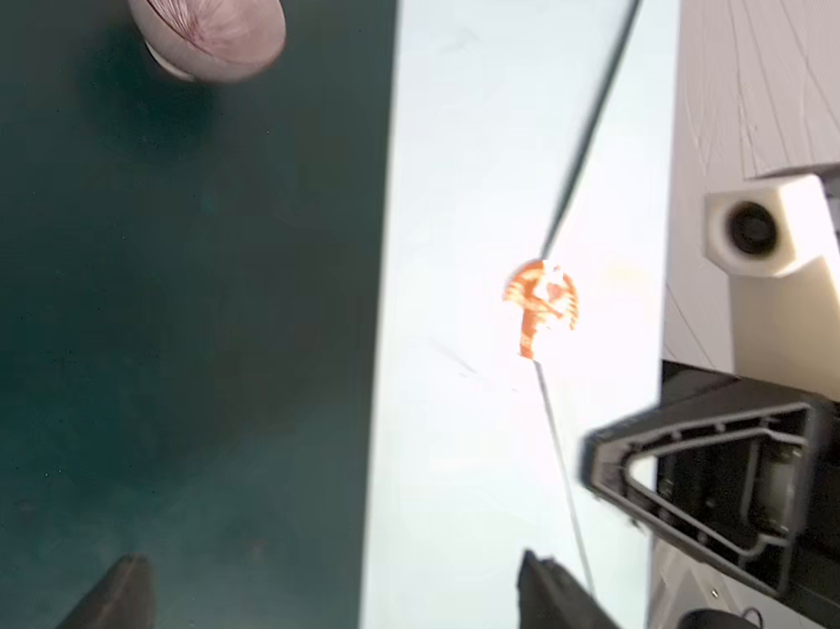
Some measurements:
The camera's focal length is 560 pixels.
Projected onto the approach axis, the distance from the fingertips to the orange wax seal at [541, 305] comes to 80 millimeters.
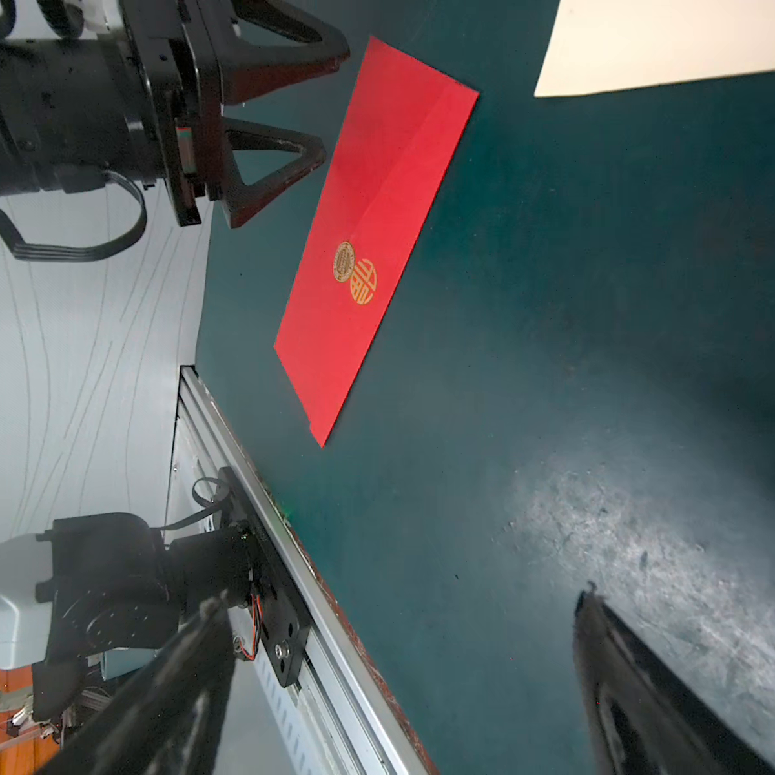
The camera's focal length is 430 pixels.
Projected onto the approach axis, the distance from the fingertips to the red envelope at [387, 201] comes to 203 millimeters.
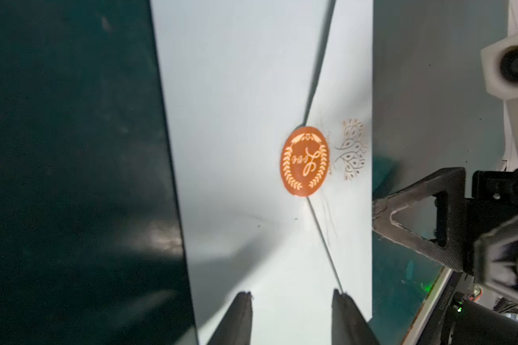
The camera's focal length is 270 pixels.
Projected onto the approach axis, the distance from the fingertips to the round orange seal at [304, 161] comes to 43 millimeters.
